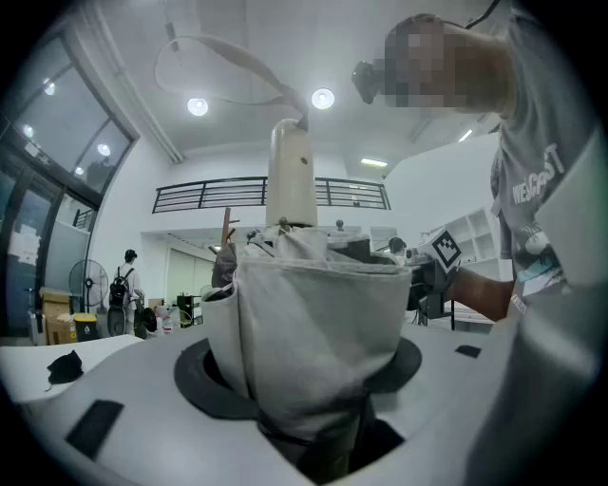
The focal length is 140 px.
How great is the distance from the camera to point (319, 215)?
111.17 inches

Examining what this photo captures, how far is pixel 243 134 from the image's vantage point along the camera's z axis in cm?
290.5

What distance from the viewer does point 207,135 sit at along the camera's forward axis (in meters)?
2.765

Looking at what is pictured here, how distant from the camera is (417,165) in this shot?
2.066 meters

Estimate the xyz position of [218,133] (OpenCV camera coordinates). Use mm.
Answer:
(-2077, -2752, 2768)

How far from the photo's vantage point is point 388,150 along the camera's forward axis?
10.996ft

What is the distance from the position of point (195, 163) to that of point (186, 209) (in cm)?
158.1

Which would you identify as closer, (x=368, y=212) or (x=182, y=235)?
(x=368, y=212)

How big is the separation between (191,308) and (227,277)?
474.9 cm

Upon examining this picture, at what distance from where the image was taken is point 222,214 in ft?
8.696

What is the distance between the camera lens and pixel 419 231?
2157 millimetres

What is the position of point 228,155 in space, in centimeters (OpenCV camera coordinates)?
(-196.8, -238.8, 329.3)

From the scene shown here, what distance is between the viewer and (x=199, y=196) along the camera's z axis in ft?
9.391

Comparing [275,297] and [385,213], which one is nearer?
[275,297]

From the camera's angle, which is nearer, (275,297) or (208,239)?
(275,297)

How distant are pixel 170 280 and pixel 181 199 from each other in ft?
7.921

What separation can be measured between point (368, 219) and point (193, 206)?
3927 millimetres

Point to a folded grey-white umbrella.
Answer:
(311, 327)
